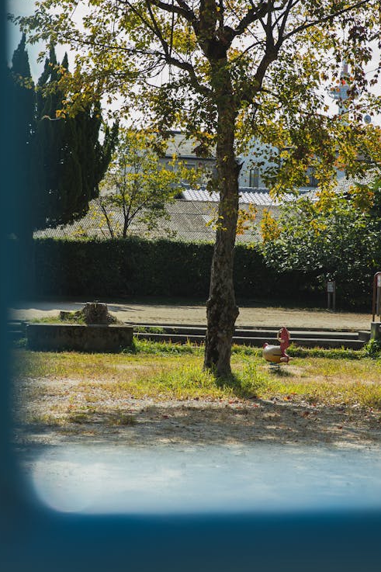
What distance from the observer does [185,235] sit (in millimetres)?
36261

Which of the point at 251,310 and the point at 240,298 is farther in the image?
the point at 240,298

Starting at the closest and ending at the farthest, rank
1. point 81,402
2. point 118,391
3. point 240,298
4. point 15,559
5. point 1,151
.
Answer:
point 15,559, point 1,151, point 81,402, point 118,391, point 240,298

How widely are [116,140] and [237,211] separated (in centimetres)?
1887

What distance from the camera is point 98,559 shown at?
0.50m

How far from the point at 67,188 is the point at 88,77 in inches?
637

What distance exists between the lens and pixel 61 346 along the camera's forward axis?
15.9m

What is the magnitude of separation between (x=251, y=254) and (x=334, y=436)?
27775mm

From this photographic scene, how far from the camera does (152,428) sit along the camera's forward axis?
314 centimetres

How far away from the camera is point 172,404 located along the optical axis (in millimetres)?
9182

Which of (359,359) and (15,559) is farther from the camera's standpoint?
(359,359)

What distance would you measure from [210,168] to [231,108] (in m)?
2.84

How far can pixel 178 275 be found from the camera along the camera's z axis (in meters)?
30.9

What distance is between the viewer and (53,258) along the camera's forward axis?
2888cm

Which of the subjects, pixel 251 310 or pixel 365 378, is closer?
pixel 365 378

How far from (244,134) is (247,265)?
2056 cm

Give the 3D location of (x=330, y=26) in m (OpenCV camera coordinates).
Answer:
(1.89, -3.52, 10.95)

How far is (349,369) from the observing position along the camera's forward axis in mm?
15497

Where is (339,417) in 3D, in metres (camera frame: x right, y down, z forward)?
(1.54, 1.36, 8.56)

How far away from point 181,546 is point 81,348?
52.7ft

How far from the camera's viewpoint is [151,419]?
21.9ft

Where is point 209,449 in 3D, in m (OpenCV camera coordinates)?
(0.02, 0.14, 0.70)

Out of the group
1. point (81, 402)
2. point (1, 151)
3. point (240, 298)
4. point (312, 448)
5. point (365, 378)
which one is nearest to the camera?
point (1, 151)
